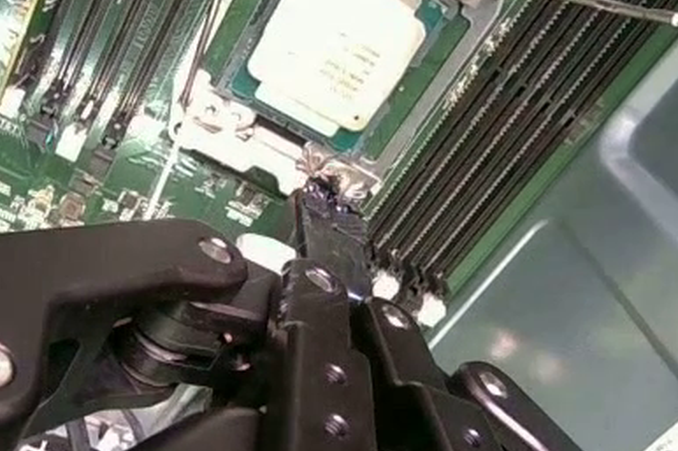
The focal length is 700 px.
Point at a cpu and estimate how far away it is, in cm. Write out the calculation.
Position in the image: (341, 41)
Edges: (277, 7), (397, 83)
Apparent size = √((397 − 277)² + (83 − 7)²) = 142 px
Actual size ≈ 4.2 cm
Distance from the camera = focal length × actual size / apparent size = 700 × 4.2 / 142 = 20.7 cm
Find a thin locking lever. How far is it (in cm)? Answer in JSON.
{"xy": [645, 13], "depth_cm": 14.2}
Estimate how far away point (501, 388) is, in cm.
12.0
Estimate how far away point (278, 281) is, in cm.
12.8
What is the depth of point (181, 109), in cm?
21.9
